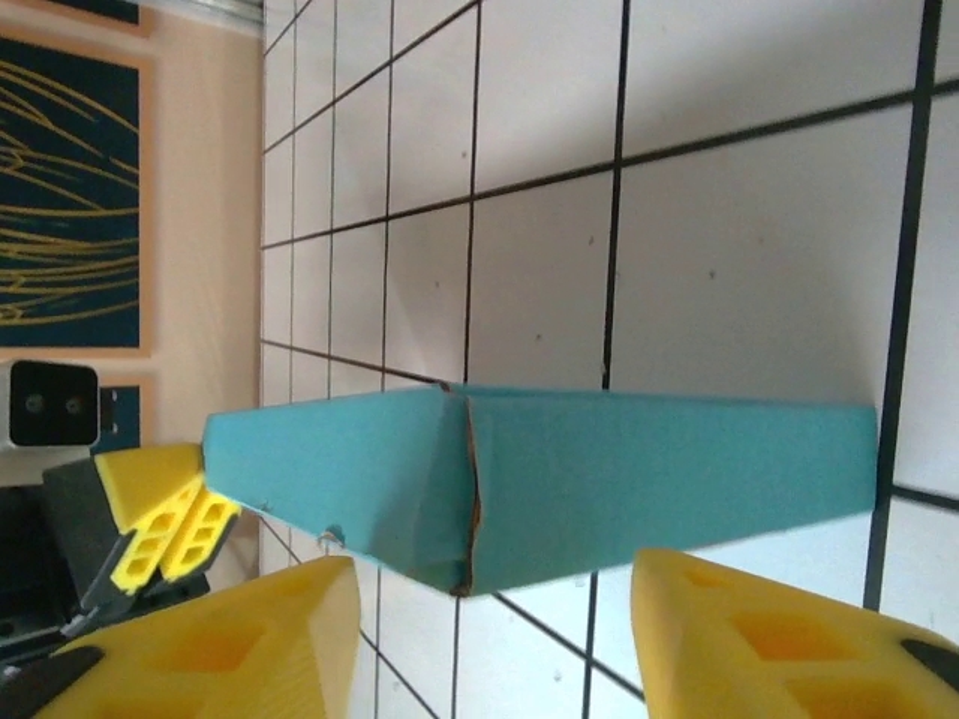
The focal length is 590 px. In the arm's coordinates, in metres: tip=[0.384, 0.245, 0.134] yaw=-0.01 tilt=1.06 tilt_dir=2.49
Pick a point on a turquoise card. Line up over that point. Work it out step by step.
Turquoise card: at (481, 490)
Where the gripper would land: (492, 584)
Offset right in the image ≈ 0.006 m
Offset up in the image ≈ 0.015 m
Image right, in the arm's axes = (cos(yaw), sin(yaw)) = (cos(-0.01), sin(-0.01)) = (1.000, -0.010)
Image up, in the arm's axes = (-sin(yaw), cos(yaw)) = (0.010, 1.000)
Move = offset right × image right + offset up × image up = 0.006 × (1.000, -0.010) + 0.015 × (0.010, 1.000) = (0.006, 0.015) m
New position = tip + move = (0.384, 0.245) + (0.006, 0.015) = (0.390, 0.260) m
Distance to move = √(0.006² + 0.015²) = 0.016 m
Lined up already (within 0.02 m)? 0.016 < 0.02, so yes
